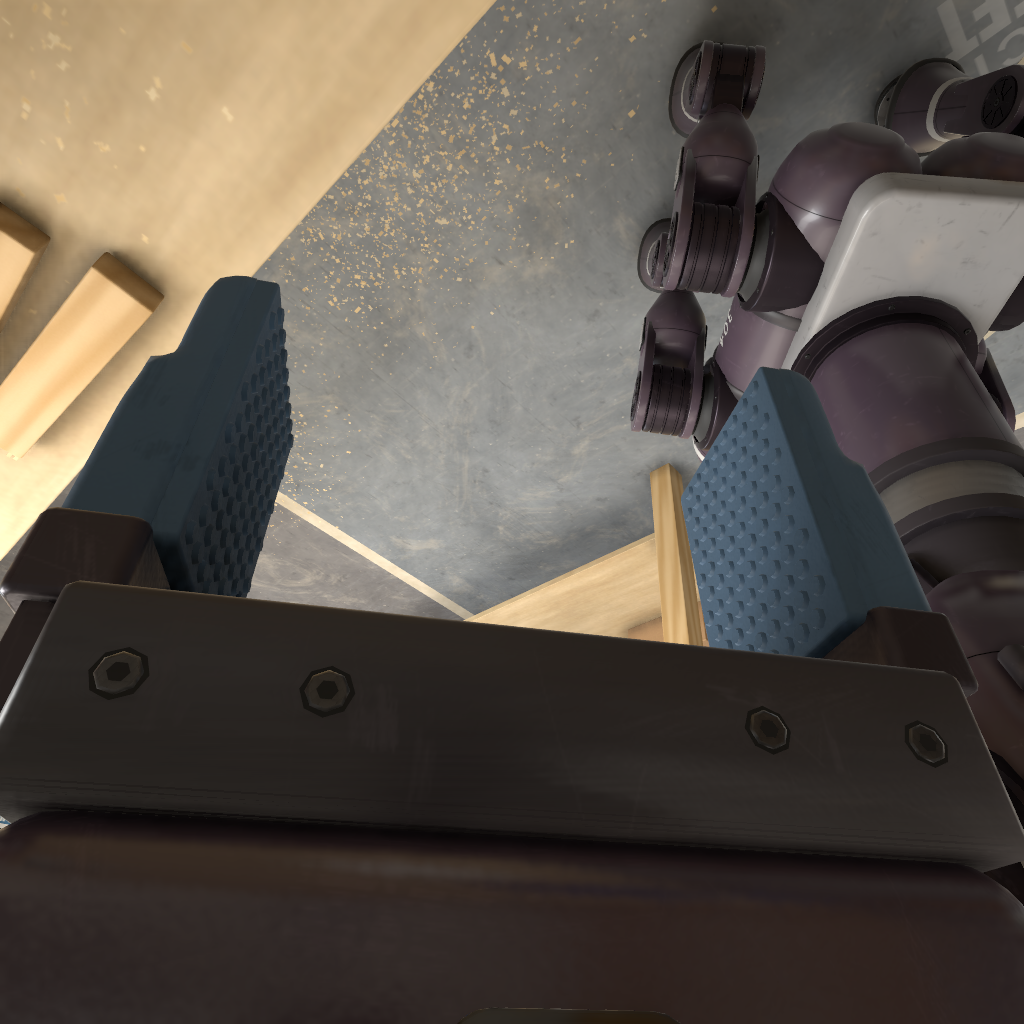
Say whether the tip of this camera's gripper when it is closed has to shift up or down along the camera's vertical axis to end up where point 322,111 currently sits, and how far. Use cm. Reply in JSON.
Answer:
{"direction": "up", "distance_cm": 20.7}

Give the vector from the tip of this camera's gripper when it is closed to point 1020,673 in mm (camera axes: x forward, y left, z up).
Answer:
(217, -260, -103)

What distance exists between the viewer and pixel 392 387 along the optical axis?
1.61m

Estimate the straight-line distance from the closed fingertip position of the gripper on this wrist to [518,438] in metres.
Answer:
1.58

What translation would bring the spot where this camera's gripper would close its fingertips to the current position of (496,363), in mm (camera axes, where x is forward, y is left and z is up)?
(1407, 35, 316)

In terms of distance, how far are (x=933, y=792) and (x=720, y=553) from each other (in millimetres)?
62

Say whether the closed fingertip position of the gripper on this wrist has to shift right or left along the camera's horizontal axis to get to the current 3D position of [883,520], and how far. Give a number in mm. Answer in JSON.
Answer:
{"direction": "right", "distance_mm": 55}

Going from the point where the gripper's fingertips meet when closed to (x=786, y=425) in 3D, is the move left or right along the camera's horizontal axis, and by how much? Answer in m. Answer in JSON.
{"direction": "right", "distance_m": 0.045}

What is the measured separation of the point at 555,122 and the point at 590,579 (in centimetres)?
104.4

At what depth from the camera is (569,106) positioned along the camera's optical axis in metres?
1.14

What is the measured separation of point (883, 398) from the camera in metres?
0.66

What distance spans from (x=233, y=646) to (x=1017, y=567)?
0.62 metres

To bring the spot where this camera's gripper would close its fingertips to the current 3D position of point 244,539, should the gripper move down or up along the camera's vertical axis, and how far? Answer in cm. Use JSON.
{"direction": "down", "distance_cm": 2.5}

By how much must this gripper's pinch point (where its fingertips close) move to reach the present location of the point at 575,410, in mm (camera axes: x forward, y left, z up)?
(1492, -152, 223)

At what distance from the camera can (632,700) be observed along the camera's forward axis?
67 millimetres

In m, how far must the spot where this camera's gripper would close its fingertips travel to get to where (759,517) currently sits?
0.05

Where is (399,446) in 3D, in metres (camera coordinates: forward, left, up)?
(1.755, 0.291, 0.170)

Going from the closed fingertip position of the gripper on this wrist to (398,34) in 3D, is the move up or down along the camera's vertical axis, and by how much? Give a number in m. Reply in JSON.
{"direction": "up", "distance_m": 0.230}

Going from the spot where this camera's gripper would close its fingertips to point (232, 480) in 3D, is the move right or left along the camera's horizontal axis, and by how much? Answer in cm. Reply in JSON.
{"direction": "left", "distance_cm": 3.9}

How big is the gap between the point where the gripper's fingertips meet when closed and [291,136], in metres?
0.36
